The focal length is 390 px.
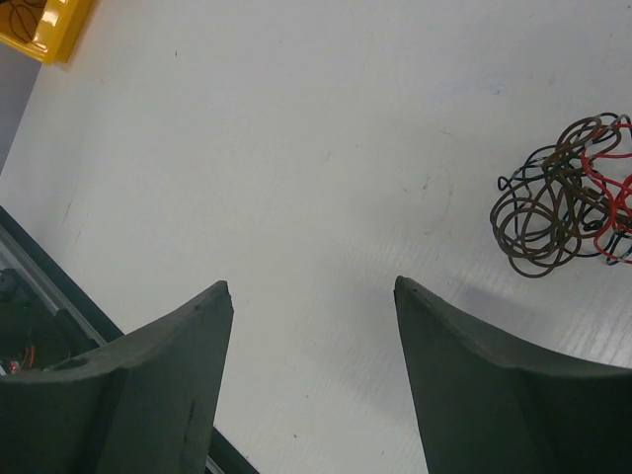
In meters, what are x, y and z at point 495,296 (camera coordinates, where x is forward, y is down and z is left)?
(0.216, 0.031, -0.101)

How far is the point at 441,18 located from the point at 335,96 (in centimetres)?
8.7

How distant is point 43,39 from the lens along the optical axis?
0.47m

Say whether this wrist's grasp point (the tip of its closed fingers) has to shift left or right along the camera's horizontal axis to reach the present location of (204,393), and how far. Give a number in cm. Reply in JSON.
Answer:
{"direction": "left", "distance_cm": 3.1}

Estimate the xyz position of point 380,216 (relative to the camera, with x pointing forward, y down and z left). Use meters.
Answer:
(0.257, -0.017, -0.042)

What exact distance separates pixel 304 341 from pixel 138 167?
0.26 m

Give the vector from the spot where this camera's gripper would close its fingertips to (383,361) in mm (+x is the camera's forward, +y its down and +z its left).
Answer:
(93, 58, -43)

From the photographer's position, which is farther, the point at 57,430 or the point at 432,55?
the point at 432,55

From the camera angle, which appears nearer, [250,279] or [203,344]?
[203,344]

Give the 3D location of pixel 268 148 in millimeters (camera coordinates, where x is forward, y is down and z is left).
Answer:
(313, -76, 40)

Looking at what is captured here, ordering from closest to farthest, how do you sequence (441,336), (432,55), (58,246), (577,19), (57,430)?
1. (57,430)
2. (441,336)
3. (577,19)
4. (432,55)
5. (58,246)

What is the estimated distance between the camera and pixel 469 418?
80 millimetres

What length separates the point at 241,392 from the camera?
292 millimetres

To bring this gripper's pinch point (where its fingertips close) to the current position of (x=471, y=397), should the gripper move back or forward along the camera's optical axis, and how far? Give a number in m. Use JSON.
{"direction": "back", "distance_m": 0.071}

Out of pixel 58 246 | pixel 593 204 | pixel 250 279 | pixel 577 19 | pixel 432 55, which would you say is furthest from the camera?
pixel 58 246

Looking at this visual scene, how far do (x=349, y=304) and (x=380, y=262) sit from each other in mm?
36

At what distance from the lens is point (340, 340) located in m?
0.26

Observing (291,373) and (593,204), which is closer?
(593,204)

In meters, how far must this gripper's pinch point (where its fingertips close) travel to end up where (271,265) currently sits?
0.15

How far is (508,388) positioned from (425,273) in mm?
178

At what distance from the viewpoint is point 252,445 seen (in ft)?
0.92

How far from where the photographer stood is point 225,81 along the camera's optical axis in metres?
0.35

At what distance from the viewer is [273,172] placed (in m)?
0.31

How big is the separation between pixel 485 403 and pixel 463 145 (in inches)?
7.76

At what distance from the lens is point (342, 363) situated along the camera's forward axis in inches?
10.07

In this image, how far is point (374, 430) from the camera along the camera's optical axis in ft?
0.78

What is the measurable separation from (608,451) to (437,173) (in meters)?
0.21
